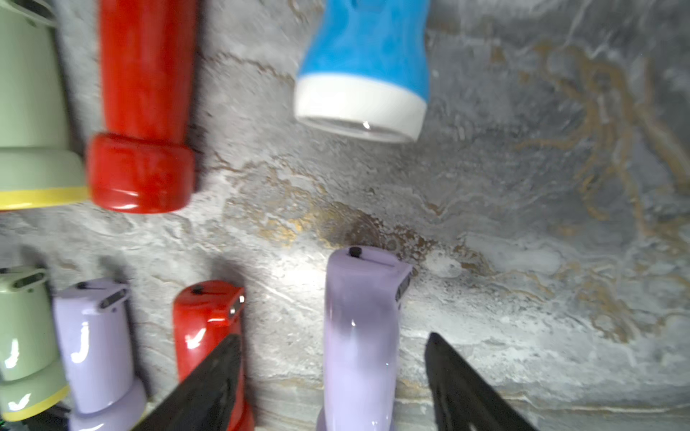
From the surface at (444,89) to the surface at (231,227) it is 13.8 centimetres.
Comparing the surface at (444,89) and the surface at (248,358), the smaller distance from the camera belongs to the surface at (444,89).
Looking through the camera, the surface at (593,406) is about 11.6 centimetres away.
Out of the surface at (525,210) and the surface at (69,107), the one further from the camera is the surface at (69,107).
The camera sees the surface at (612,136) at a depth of 9.5 centimetres.
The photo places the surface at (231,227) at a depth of 15.4 centimetres.
